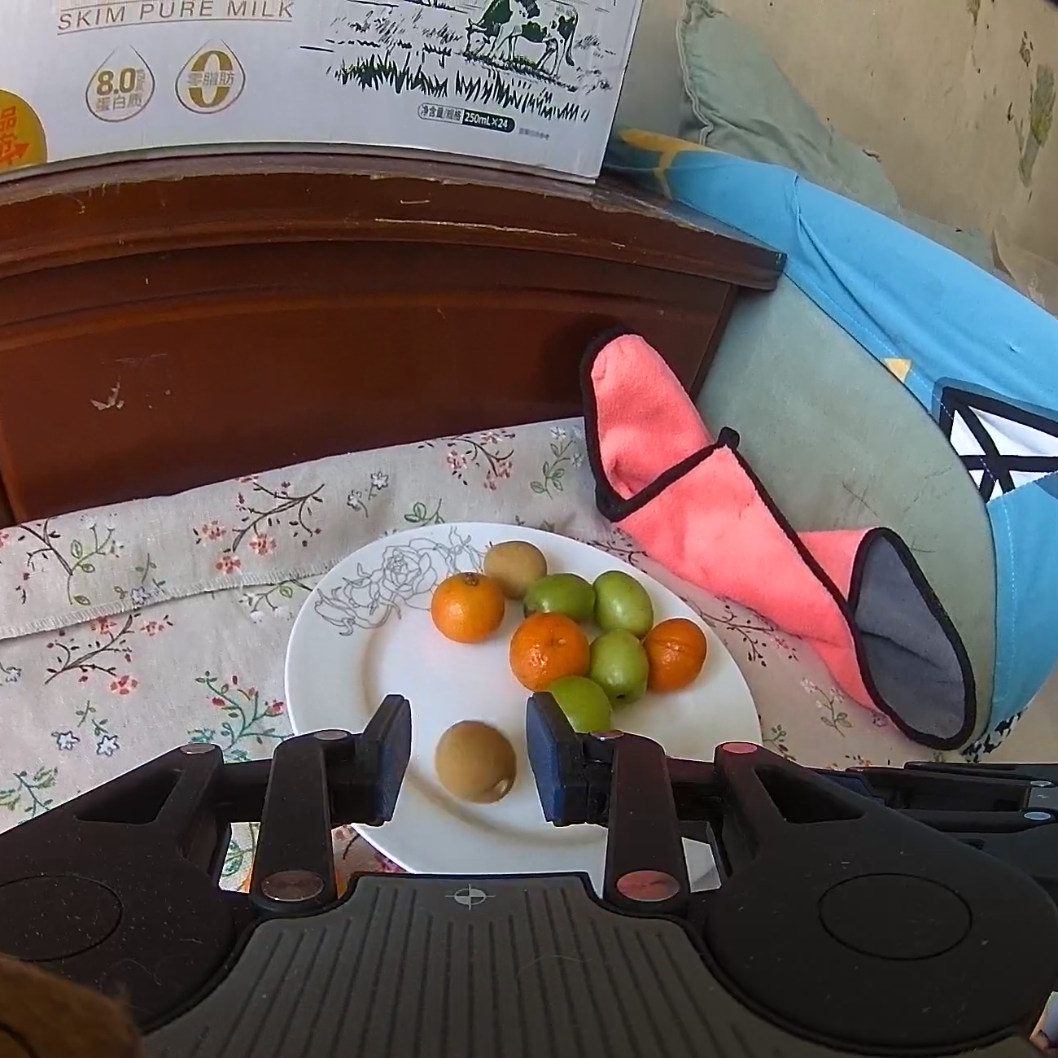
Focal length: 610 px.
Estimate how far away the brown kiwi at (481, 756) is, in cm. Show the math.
Physical span ~ 2.6 cm
Edges: (448, 790), (502, 736)
Span in the image = sqrt((502 - 448)**2 + (790 - 736)**2) = 76 px
Distance from the camera = focal length * physical span / span in the image = 610 * 2.6 / 76 = 20.9 cm
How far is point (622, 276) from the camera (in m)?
0.304
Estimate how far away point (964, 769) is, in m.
0.134
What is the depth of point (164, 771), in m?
0.085
